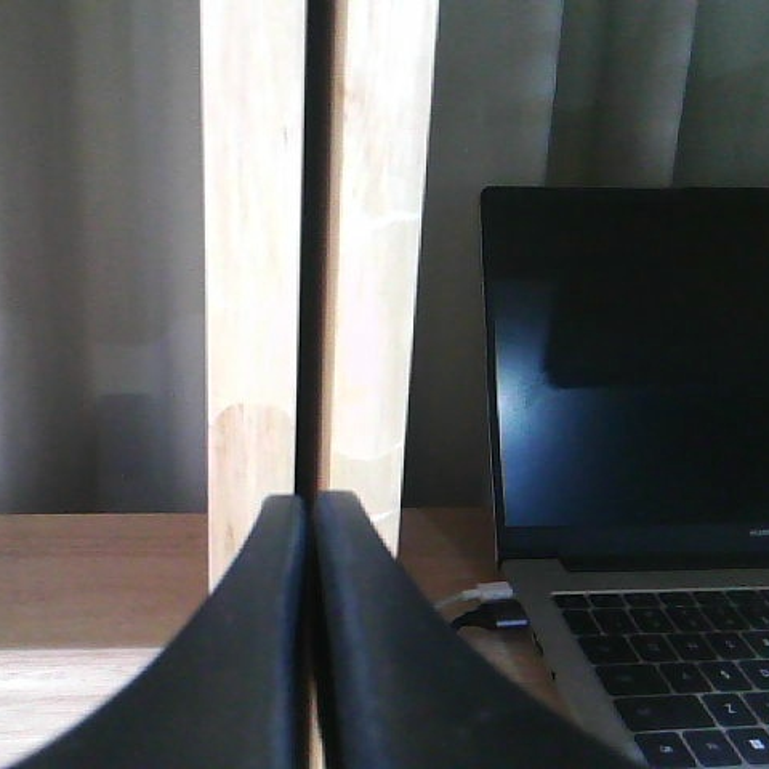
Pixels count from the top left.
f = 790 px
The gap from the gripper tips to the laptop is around 39.2 centimeters.
